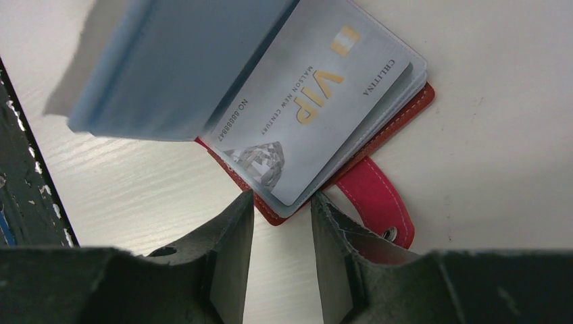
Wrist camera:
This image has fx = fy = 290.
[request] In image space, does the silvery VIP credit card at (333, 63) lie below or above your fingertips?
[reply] above
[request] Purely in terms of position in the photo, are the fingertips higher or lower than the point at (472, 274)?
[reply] higher
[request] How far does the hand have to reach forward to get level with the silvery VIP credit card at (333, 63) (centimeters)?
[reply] 3.4 cm
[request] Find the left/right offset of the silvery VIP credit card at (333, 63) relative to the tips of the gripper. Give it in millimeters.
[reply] 23 mm right
